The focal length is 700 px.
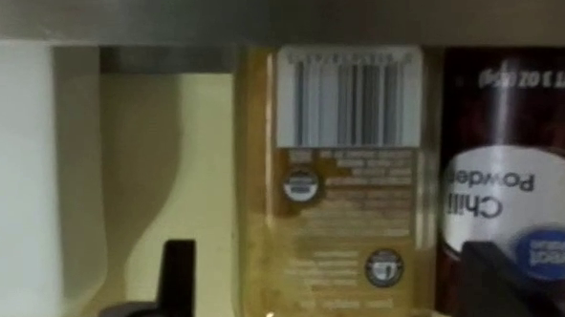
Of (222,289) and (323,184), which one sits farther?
(222,289)

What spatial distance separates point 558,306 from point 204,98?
13.6 centimetres

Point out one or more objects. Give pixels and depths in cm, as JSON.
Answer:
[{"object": "chili powder jar", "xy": [522, 157], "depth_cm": 17.9}, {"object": "spice bottle", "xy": [336, 223], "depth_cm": 17.2}]

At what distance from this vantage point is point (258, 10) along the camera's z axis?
158 mm

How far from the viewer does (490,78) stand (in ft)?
0.592

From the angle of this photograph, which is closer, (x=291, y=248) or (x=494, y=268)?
(x=494, y=268)

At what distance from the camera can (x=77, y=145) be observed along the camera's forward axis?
191mm

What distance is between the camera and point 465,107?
0.185 m

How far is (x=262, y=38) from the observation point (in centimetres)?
15.8

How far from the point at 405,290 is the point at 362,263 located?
0.044ft

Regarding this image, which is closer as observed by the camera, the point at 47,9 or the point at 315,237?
the point at 47,9

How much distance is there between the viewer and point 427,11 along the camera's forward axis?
0.533 ft

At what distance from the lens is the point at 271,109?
0.171m

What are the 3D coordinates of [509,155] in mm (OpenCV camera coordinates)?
(54, 0, 180)

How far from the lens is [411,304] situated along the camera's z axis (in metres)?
0.178

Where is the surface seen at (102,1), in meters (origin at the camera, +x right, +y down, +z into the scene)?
(-0.040, -0.035, 0.153)

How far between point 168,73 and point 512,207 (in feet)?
0.384
